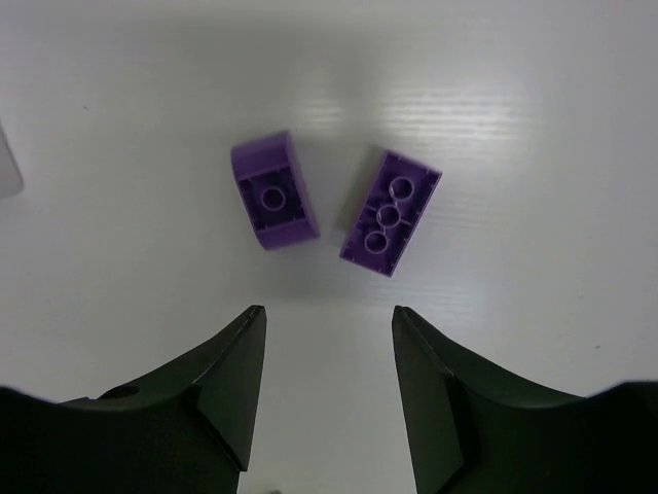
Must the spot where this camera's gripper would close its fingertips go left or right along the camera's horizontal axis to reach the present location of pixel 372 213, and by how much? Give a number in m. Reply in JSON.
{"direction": "right", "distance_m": 0.023}

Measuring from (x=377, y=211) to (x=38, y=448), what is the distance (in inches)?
7.54

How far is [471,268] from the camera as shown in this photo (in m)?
0.247

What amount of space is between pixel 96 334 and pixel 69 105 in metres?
0.149

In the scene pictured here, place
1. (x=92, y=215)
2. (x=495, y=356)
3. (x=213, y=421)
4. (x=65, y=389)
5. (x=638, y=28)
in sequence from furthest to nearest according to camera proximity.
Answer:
(x=65, y=389)
(x=495, y=356)
(x=92, y=215)
(x=638, y=28)
(x=213, y=421)

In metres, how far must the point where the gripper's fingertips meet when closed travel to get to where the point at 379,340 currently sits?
0.128

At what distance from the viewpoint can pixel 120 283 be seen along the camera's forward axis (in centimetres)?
26.1

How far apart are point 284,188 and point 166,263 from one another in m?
0.097

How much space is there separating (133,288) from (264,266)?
90 mm

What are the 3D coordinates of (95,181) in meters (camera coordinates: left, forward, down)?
(0.143, 0.238, -0.042)

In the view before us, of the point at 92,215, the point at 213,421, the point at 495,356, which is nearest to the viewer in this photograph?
the point at 213,421

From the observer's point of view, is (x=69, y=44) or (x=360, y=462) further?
(x=360, y=462)

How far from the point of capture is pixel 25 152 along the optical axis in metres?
0.234

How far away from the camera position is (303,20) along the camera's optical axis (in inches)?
8.03

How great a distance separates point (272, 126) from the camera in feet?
0.730

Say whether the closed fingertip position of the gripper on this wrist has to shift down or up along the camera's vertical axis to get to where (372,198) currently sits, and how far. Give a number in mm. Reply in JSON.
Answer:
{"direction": "up", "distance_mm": 51}

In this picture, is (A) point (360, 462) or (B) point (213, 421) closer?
(B) point (213, 421)

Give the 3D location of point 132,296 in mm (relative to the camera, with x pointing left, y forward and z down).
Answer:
(134, 264, 29)

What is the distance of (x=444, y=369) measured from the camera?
84mm

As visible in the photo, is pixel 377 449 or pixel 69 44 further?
pixel 377 449

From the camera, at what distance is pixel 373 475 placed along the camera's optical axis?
0.310m

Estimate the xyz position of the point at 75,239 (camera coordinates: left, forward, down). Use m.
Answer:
(0.164, 0.251, -0.008)

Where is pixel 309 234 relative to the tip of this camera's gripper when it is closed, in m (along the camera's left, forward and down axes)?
(0.012, 0.078, -0.032)

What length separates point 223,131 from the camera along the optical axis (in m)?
0.225

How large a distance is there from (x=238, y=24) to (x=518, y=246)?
199 mm

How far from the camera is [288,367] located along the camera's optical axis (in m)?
0.278

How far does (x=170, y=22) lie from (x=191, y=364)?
0.194 metres
